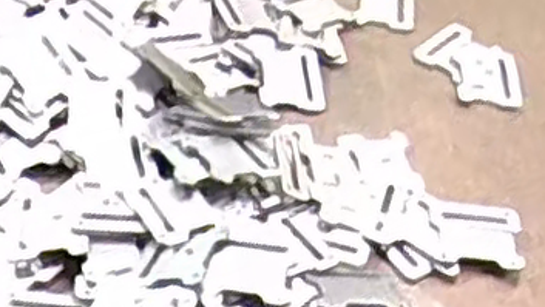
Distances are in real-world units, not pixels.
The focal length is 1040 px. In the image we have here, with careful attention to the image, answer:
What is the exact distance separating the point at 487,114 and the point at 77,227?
10.71 inches

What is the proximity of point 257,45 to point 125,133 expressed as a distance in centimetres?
12.3

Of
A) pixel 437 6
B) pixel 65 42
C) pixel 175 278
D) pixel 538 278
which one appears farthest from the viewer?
pixel 437 6

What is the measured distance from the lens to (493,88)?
67.7cm

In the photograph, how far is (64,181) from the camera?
58.4 cm

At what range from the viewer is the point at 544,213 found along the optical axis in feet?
2.003

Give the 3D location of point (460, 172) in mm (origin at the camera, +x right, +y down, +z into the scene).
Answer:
(114, 11, 632)

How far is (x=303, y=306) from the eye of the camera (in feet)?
1.757

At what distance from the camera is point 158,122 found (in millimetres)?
618

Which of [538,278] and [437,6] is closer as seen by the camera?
[538,278]

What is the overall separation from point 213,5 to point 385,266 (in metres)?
0.229

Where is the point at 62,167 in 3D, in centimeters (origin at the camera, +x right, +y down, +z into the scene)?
(-12.0, 0.8, 59.5)

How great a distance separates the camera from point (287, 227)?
578mm

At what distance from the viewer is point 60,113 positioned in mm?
612

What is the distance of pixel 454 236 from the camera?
1.922ft

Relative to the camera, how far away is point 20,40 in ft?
2.082

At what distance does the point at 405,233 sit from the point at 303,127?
0.328ft

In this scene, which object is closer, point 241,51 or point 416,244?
point 416,244

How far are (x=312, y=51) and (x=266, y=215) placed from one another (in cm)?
14.8

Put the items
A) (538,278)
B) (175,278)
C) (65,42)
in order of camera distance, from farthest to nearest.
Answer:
(65,42)
(538,278)
(175,278)

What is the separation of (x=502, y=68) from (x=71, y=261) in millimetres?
318

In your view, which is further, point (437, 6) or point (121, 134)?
point (437, 6)

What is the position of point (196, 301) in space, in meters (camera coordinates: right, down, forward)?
(-0.037, 0.072, 0.511)
